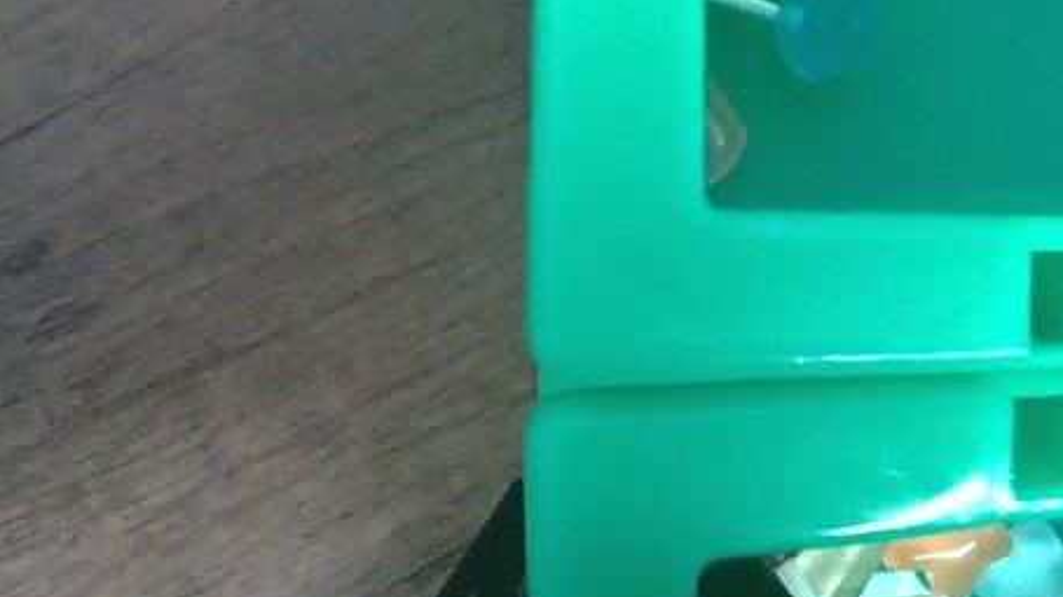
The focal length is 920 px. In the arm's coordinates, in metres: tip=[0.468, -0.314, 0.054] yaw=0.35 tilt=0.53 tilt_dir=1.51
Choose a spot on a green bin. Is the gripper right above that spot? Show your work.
Green bin: pixel (621, 300)
Where the gripper would land: (551, 443)
Gap right in the picture ≈ -0.008 m (measured parallel to the ground, though from here the point appears right of the landing spot)
Gap up in the picture ≈ 0.026 m
Picture right, in the arm's axes = (cos(yaw), sin(yaw)) = (cos(0.35), sin(0.35)) = (0.939, 0.343)
Picture up, in the arm's axes = (-sin(yaw), cos(yaw)) = (-0.343, 0.939)
Move = gap right × picture right + gap up × picture up = -0.008 × (0.939, 0.343) + 0.026 × (-0.343, 0.939) = (-0.016, 0.022) m
Goal = tip + move = (0.468, -0.314) + (-0.016, 0.022) = (0.452, -0.292) m
Length of the move = √((-0.016)² + 0.022²) = 0.027 m
Lined up (within 0.02 m)? 0.027 ≥ 0.02, so no
